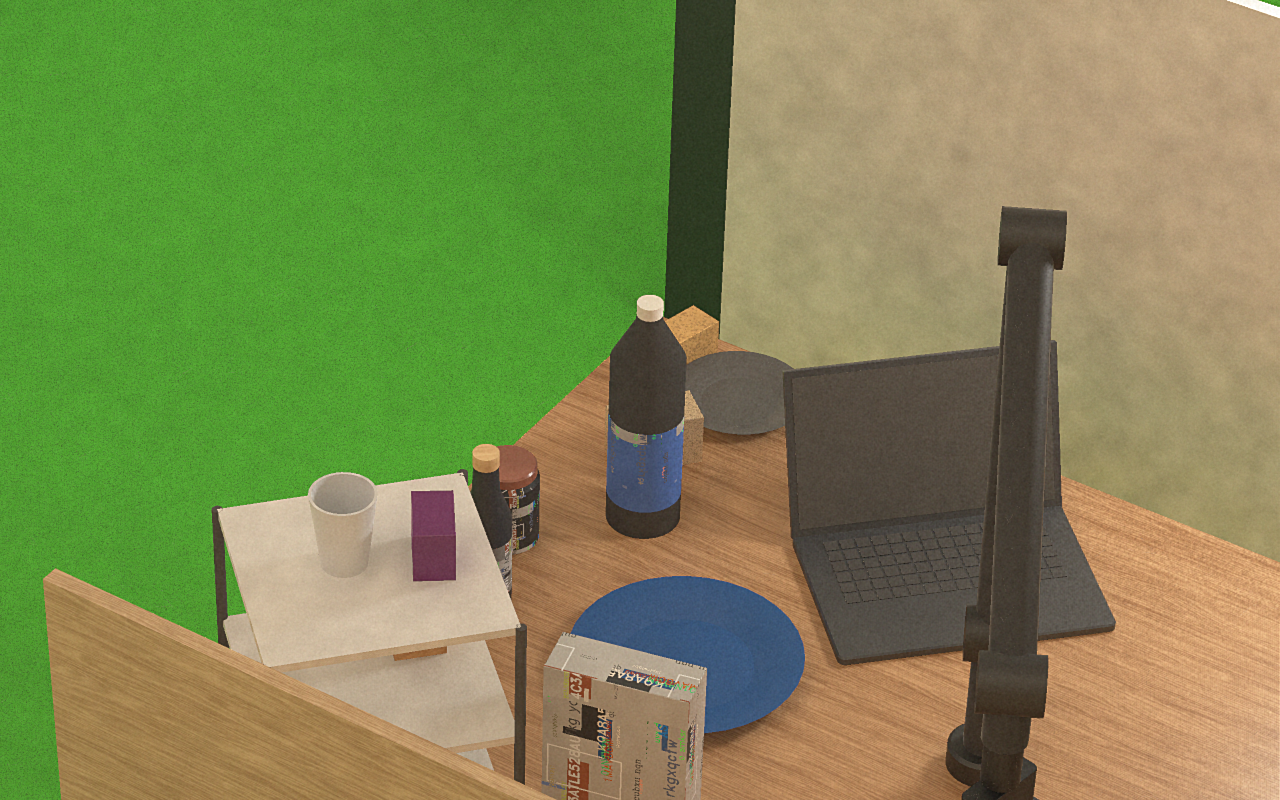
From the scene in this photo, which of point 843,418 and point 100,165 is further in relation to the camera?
point 100,165

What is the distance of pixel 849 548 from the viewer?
471.1 centimetres

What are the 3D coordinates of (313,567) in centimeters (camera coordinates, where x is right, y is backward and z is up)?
(-33.9, -419.8, -17.4)

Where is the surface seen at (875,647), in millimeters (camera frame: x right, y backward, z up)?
(266, -4574, -280)

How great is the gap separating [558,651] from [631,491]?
48.6 centimetres

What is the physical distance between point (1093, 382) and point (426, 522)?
1.15m

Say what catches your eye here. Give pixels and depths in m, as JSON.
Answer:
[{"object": "box", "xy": [433, 535], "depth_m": 4.148}]

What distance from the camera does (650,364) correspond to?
4.59m

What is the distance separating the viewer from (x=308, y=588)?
4171 mm

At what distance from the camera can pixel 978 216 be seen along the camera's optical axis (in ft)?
16.27

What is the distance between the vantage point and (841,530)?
15.532 feet

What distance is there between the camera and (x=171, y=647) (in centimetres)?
401.7

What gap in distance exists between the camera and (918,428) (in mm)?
4722

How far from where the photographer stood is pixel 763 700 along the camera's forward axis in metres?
4.50

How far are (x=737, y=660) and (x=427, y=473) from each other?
5.505 feet

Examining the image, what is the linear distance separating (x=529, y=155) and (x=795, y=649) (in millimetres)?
2431

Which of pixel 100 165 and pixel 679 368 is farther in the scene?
pixel 100 165

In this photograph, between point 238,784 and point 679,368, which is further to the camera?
point 679,368
